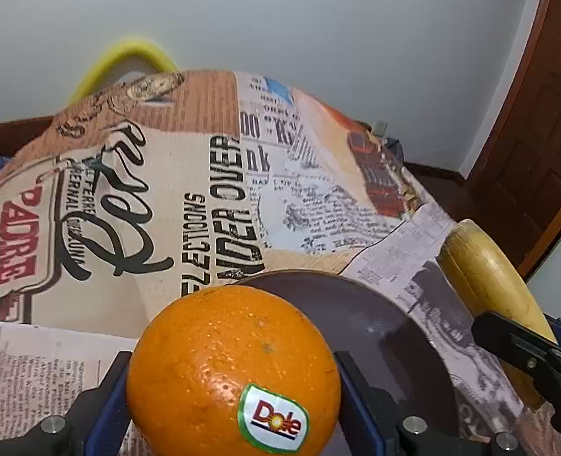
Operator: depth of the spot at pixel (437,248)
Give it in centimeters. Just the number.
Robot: 36.7
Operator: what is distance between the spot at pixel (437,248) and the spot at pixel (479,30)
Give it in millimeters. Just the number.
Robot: 1897
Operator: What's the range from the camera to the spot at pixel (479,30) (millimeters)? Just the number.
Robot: 1465
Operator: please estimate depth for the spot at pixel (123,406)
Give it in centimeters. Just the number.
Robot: 8.1
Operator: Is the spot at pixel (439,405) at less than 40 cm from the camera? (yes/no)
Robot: yes
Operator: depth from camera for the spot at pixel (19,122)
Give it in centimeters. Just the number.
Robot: 59.9
